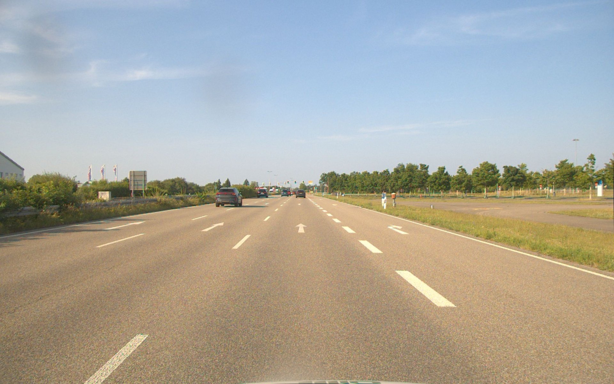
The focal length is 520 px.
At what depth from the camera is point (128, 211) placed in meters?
29.1

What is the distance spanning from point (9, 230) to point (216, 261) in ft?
32.1

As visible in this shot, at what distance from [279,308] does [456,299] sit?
2.60 metres

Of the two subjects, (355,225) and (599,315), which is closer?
(599,315)

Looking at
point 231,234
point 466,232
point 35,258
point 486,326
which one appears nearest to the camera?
point 486,326

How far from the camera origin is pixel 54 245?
1354 cm

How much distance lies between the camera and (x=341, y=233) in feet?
59.6

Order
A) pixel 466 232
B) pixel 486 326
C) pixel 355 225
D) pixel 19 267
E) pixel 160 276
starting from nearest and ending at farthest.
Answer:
pixel 486 326 < pixel 160 276 < pixel 19 267 < pixel 466 232 < pixel 355 225

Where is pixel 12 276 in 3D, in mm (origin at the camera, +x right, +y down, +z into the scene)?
(-5065, 1421, 8739)

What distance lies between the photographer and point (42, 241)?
565 inches

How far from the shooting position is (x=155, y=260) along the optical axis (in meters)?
11.1

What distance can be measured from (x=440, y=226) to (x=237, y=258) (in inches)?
504

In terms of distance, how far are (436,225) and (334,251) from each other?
11.2 meters

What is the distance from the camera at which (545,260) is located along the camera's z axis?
1161 cm

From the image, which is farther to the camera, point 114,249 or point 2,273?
point 114,249

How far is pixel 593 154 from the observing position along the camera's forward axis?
75.3 meters

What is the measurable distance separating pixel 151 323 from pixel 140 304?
3.10 feet

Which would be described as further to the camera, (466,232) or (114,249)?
(466,232)

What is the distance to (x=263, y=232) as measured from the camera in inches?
712

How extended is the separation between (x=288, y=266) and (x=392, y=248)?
13.9 feet

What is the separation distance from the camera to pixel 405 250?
13157mm

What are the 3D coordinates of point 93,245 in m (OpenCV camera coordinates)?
(-5.71, 1.42, 13.50)

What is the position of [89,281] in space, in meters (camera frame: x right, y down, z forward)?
(-3.58, 1.41, 8.29)
